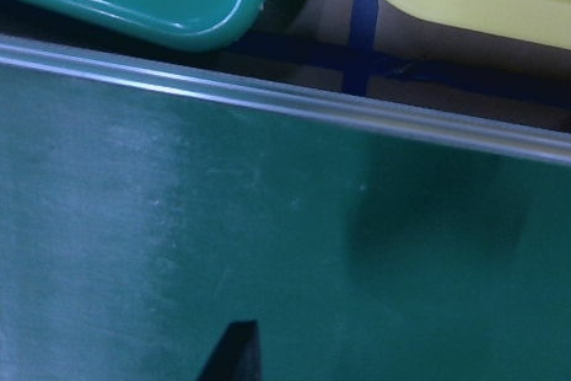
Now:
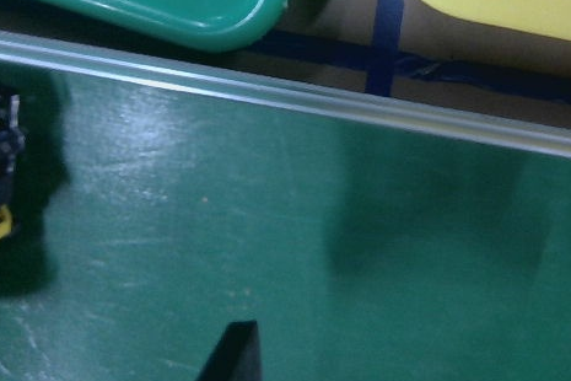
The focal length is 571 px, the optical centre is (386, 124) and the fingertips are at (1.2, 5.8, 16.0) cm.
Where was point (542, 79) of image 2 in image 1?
[512, 79]
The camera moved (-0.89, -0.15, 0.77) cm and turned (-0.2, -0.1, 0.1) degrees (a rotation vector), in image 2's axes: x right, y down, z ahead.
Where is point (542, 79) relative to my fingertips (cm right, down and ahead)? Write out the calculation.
Match in image 1: (512, 79)
Lens distortion: small
Corrected for the turn = (512, 79) rotated by (0.2, 0.1, -0.1) degrees = (513, 77)
Parallax in x = 513 − 542 = -29 px
Pixels from centre = 513 − 386 = 127 px
Depth = (focal length × move right − pixels from centre × move ahead) / parallax = (571 × (-0.89) − 127 × 0.77) / (-29) = (-508.19 − 97.79) / (-29) = -605.98 / (-29) = 20.9 cm
Right of the camera = (x − centre x) × depth / focal length = (542 − 386) × 20.9 / 571 = 5.7 cm
Down from the camera = (y − centre y) × depth / focal length = (79 − 124) × 20.9 / 571 = -1.6 cm
Offset = (right, down, depth) − fingertips = (5.7, -1.6, 20.9) − (1.2, 5.8, 16.0) = (4.5, -7.4, 4.9) cm
Between the fingers? no
